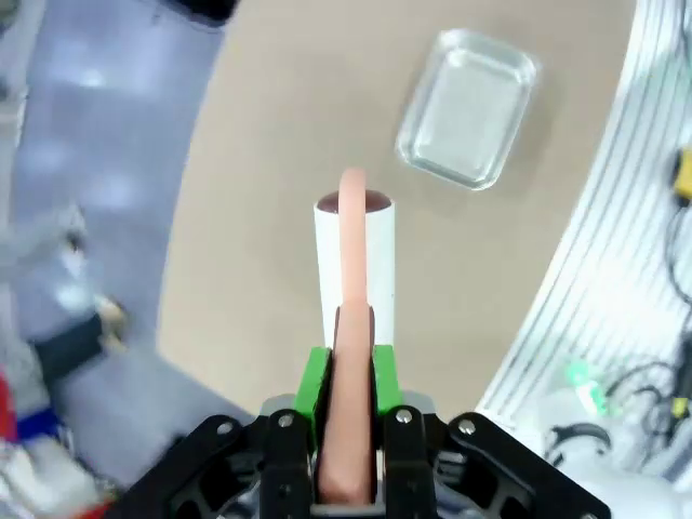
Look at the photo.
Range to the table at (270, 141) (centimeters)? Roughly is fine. 57 cm
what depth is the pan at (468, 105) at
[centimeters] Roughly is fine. 47 cm
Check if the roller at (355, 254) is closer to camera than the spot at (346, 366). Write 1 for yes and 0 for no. 0
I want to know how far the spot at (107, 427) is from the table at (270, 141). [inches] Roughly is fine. 108 in
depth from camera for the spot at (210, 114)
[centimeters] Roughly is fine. 59 cm
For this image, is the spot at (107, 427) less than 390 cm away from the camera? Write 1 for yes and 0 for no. 1
